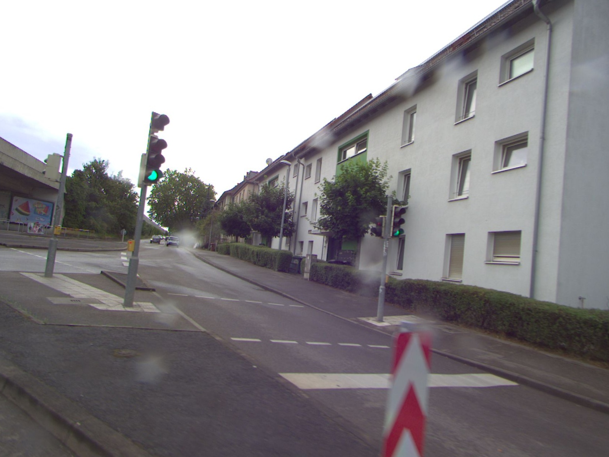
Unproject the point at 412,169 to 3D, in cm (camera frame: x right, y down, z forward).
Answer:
(450, -235, 1571)

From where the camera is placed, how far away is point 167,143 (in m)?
6.86

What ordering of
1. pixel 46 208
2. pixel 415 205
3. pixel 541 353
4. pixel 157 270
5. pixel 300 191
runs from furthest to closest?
pixel 46 208 > pixel 300 191 > pixel 415 205 > pixel 157 270 > pixel 541 353

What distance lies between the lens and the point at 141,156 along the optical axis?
279 inches

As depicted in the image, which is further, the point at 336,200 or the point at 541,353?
the point at 336,200

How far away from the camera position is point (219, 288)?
12.2 m

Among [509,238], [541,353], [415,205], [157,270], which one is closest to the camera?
[541,353]

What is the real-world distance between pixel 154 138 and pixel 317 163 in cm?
1995

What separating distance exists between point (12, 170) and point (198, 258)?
16148 mm

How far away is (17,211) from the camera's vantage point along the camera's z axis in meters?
38.0

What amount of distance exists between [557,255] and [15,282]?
12.4 m

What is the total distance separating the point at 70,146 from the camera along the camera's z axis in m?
8.99

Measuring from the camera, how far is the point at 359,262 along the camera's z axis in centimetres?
1638

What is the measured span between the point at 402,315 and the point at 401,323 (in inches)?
47.9

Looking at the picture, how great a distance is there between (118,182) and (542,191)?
6648 cm

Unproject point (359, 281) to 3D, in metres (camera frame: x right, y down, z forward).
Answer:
(2.12, 1.95, 14.41)

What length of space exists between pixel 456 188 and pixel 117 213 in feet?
168

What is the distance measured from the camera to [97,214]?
166 feet

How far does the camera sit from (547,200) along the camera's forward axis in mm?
10001

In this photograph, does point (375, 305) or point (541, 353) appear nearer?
point (541, 353)

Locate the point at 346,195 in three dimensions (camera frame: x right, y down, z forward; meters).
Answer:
(1.76, -1.32, 15.81)

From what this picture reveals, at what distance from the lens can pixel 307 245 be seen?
25979 millimetres

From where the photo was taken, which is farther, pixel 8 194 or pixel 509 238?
pixel 8 194
